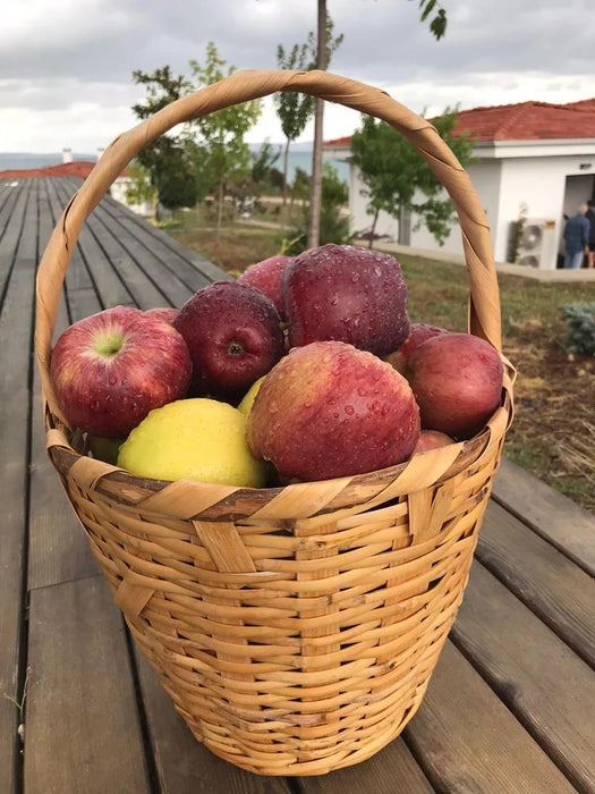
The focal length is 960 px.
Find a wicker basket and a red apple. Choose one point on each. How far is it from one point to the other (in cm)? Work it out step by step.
Wicker basket: pixel (285, 559), depth ≈ 42.7 cm
Red apple: pixel (332, 414), depth ≈ 44.9 cm
Difference across the image ≈ 6.8 cm
Depth difference = 44.9 − 42.7 = 2.2 cm
Distance = √(difference across the image² + depth difference²) = √(6.8² + 2.2²) = 7.1 cm
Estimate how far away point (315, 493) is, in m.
0.402
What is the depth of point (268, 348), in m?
0.547
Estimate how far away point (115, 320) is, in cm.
53.5
